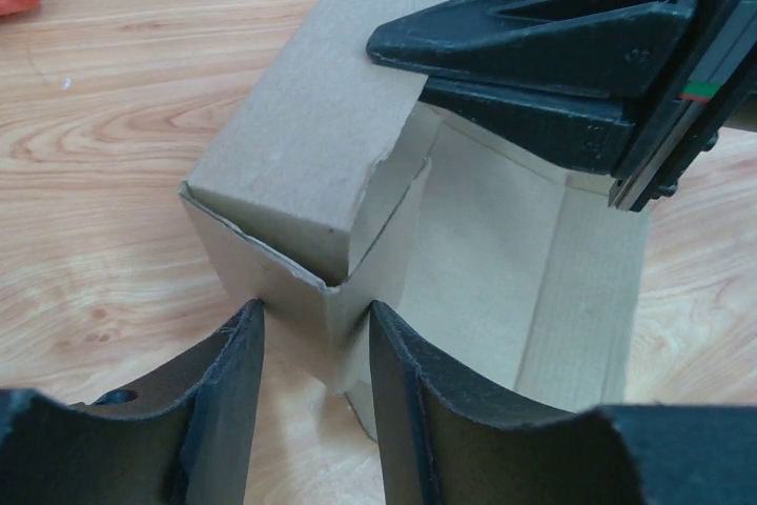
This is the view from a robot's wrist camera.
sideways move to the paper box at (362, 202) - Right: 12 mm
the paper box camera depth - 112 mm
